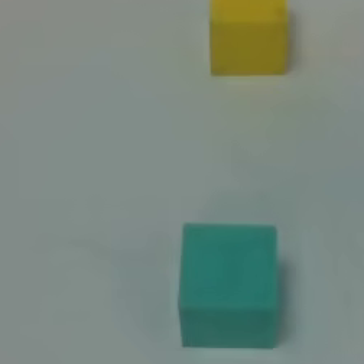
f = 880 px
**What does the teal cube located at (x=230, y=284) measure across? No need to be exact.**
4 cm

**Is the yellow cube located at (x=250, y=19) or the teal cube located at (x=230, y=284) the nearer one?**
the teal cube

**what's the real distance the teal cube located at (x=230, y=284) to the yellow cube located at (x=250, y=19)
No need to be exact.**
15 cm

